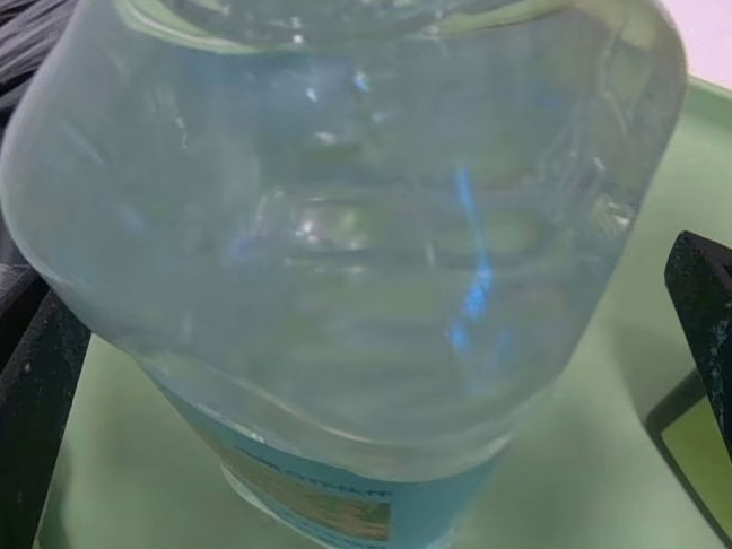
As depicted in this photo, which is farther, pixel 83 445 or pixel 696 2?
pixel 696 2

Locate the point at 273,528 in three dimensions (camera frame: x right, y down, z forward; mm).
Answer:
(-22, 61, 173)

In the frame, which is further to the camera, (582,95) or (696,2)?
(696,2)

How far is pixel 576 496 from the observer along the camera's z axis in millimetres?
176

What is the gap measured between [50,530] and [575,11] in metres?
0.202

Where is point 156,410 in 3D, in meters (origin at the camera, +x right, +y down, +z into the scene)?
(-0.055, 0.035, 0.187)

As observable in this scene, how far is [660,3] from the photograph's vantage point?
249 millimetres

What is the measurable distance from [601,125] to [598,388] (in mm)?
68

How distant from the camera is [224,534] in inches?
6.79

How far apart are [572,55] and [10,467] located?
0.180m

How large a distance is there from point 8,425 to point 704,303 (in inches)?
3.80

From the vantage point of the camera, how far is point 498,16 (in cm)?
21.2

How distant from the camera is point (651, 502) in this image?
0.175 metres

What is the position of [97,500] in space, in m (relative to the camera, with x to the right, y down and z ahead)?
(-0.067, 0.056, 0.176)

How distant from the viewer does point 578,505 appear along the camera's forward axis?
175 mm

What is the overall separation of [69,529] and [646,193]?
6.75 inches

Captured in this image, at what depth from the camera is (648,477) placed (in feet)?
0.583

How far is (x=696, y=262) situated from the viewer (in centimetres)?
11.4

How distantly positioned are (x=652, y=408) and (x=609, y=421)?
1.2 cm

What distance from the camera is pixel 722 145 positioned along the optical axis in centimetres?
22.2
